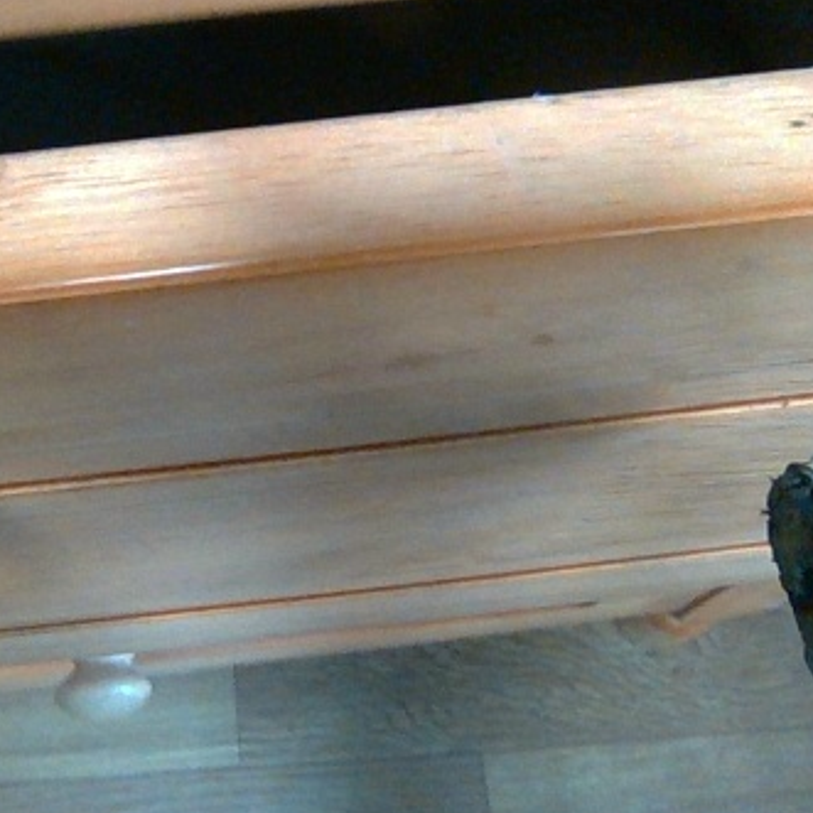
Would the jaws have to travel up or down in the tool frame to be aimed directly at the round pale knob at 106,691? down
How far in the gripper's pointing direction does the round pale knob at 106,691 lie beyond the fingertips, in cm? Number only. 9
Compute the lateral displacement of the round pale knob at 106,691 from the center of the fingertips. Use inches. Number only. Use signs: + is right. -2
